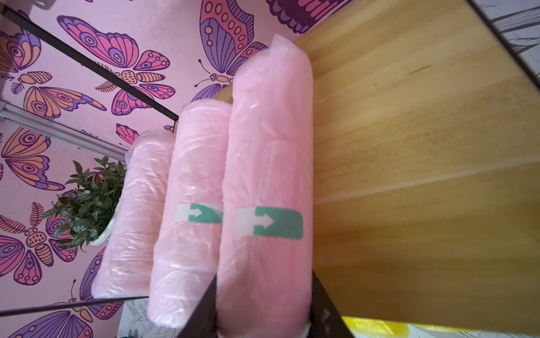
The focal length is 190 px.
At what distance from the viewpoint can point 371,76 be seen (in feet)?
0.409

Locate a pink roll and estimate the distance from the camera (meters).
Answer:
(267, 175), 0.082 meters

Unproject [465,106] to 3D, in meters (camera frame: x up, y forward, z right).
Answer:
(0.027, 0.093, 0.091)

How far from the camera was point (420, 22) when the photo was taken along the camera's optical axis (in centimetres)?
11.8

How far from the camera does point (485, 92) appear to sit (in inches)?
3.57

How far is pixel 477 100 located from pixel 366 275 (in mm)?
91

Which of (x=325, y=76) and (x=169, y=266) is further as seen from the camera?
(x=325, y=76)

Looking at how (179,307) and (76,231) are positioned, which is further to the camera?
(76,231)

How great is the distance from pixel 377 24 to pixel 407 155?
9.3cm

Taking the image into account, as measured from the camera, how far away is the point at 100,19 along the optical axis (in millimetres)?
321

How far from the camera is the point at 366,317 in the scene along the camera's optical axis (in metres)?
0.090

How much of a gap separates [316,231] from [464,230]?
0.203 ft

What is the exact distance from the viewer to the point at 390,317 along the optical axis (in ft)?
0.281

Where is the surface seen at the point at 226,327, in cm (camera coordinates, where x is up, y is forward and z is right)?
(-5.1, 6.7, -1.5)

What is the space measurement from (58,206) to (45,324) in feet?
1.008

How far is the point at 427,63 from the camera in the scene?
10.9cm

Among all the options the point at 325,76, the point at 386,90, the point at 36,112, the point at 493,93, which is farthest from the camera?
the point at 36,112

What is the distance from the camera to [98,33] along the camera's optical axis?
34.0 cm
